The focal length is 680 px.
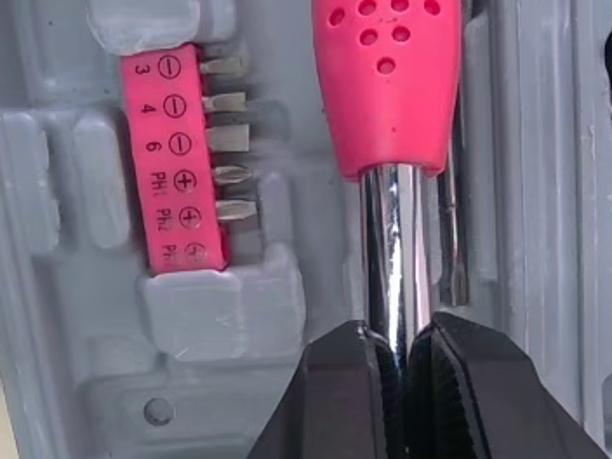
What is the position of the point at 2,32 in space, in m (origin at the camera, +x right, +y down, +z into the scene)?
(-0.062, -0.040, 0.146)

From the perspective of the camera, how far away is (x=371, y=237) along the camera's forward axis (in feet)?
0.321

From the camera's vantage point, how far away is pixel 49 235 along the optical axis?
149mm

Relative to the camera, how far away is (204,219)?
146 mm

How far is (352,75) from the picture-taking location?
0.101 meters

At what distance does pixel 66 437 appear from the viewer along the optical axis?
155 millimetres

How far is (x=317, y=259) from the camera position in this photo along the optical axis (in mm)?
149

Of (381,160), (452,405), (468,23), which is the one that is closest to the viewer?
(452,405)

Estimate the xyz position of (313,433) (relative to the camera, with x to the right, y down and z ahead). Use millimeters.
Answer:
(1, 20, 67)

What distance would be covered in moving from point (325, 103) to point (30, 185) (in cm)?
7.5

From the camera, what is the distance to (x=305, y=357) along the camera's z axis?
8.2 cm

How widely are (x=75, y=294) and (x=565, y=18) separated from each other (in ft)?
0.386

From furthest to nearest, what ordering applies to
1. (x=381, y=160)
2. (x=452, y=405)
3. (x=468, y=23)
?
(x=468, y=23) → (x=381, y=160) → (x=452, y=405)

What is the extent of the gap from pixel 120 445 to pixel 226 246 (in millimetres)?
55

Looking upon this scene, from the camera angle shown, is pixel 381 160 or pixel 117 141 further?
pixel 117 141

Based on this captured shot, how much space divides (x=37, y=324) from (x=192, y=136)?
54 mm

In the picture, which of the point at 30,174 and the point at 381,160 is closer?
the point at 381,160

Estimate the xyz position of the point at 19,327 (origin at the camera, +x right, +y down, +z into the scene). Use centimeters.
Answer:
(-6.1, 2.1, 14.7)

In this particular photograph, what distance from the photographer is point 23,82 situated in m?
0.150

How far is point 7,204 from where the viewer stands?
14.7cm

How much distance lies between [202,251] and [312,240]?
0.076ft

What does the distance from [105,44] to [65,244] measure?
0.144ft

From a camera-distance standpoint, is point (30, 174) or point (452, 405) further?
point (30, 174)
